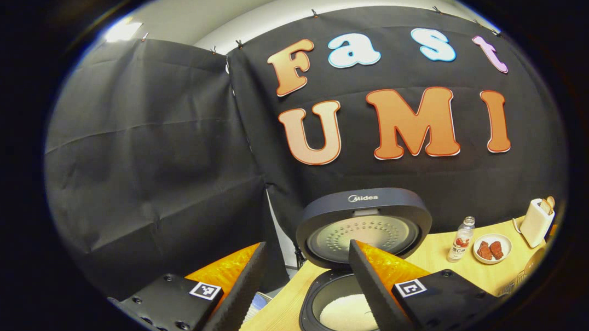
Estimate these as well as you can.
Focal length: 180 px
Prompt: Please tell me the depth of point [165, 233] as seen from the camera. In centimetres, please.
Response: 46.4 cm

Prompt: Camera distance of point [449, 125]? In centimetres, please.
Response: 42.9 cm

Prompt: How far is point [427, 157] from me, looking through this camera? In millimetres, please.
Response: 512 mm

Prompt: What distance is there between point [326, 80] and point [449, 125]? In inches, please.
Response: 21.8 in

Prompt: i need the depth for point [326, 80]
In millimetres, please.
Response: 689 mm

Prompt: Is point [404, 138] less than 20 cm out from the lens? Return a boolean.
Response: false

